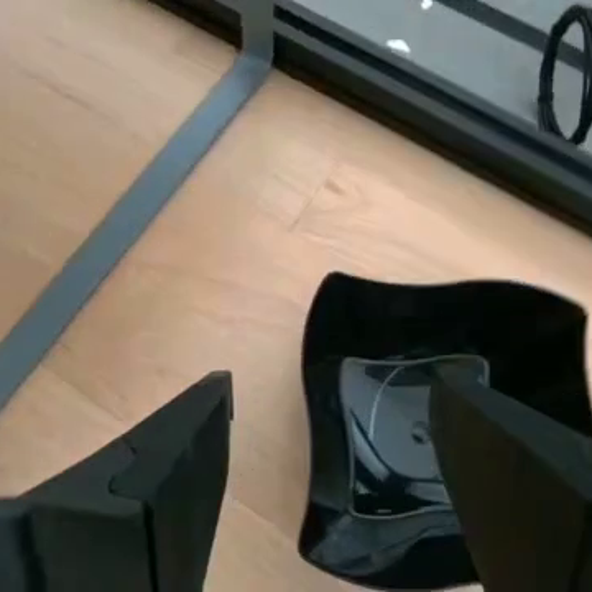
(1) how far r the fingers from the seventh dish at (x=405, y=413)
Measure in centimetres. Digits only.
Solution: 7.8
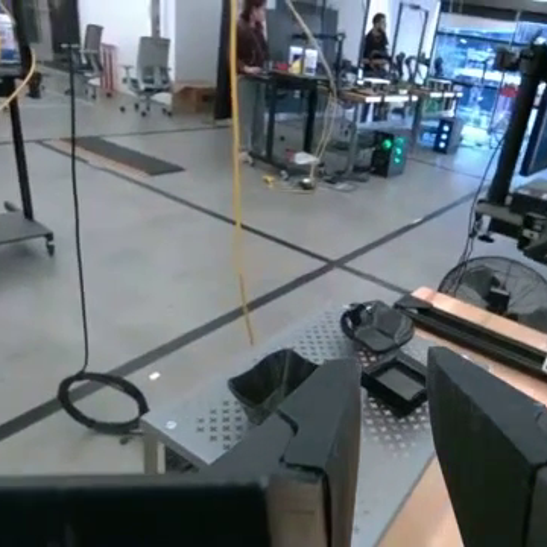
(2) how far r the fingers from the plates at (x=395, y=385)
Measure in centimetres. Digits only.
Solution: 40.6
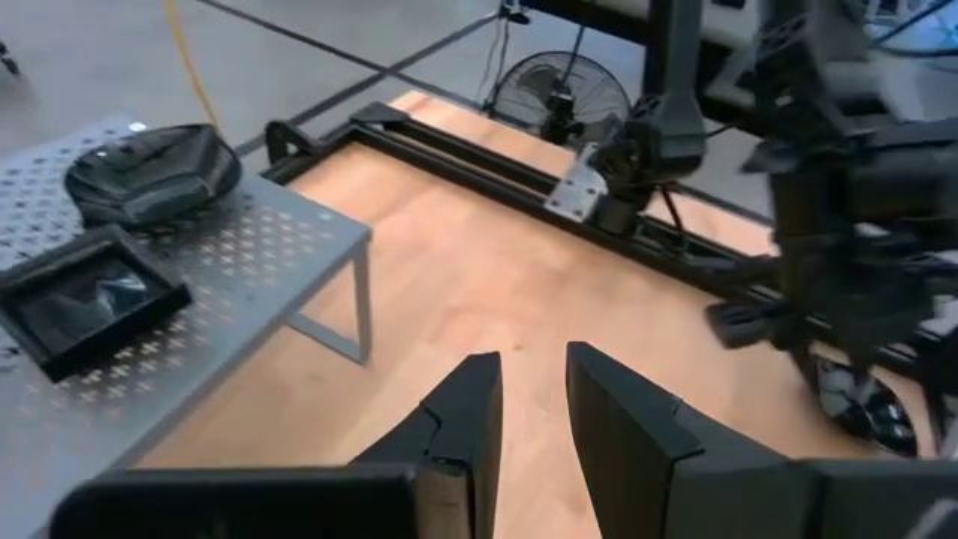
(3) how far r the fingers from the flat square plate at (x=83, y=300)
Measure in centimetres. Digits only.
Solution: 23.2
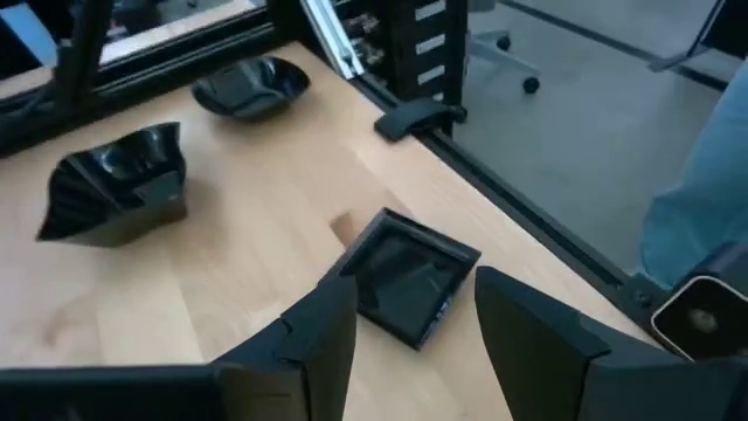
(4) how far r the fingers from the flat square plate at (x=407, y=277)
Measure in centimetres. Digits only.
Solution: 8.7
